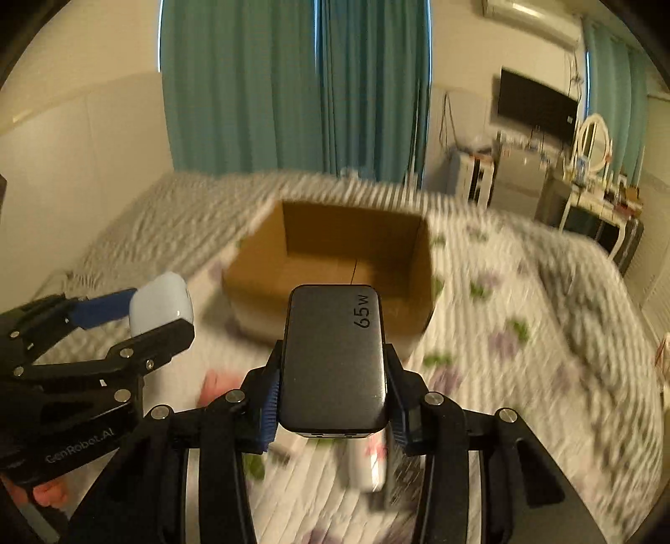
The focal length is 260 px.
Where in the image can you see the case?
[161, 303]

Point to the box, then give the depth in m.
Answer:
(335, 267), 0.417 m

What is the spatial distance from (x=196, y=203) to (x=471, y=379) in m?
0.575

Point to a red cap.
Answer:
[220, 386]

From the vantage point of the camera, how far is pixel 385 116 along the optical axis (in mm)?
1789

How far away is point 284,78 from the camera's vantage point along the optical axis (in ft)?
4.193

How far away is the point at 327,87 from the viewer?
173.3 centimetres

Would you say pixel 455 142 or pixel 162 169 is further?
pixel 455 142

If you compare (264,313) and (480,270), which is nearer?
(264,313)

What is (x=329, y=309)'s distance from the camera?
0.106 metres

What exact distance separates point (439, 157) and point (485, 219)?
65.18 inches

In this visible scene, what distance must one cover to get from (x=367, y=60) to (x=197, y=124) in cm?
156.0

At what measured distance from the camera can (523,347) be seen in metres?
0.254

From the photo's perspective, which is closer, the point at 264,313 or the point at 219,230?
the point at 264,313

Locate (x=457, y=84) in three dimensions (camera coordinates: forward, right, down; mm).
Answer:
(1392, 938, -1517)

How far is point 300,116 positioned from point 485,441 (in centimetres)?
202.3

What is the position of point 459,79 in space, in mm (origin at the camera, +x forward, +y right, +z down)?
(1356, 953, -1556)

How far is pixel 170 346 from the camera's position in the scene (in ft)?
0.351

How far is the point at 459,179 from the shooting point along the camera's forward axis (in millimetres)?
1499

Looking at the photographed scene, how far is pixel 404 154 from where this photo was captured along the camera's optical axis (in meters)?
1.954
